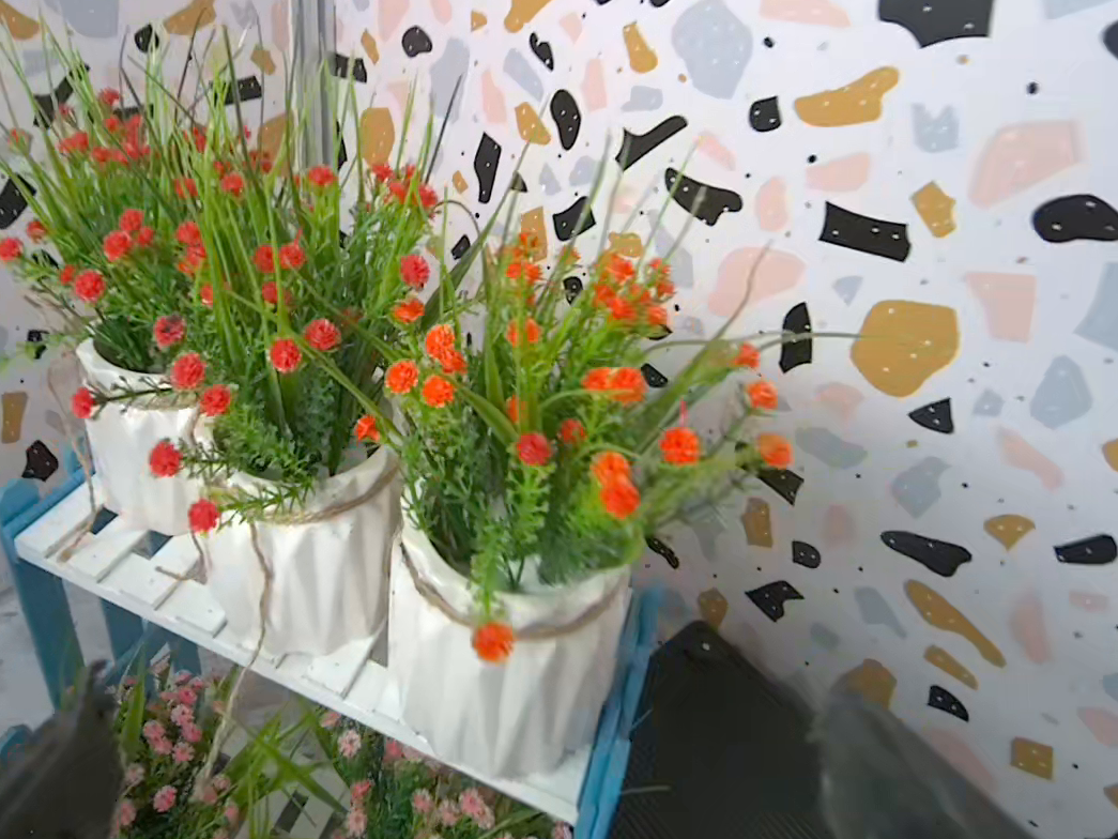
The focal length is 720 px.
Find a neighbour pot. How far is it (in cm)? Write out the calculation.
Pixel: (504, 718)
Opposite edges: (389, 634), (611, 683)
Span in pixels = √((611 - 389)² + (683 - 634)²) = 227 px
Actual span ≈ 8.0 cm
Distance from the camera = focal length · actual span / span in pixels = 720 · 8.0 / 227 = 25.4 cm
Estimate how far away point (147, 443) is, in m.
0.273
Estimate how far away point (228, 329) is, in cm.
22.4
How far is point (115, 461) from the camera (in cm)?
29.1
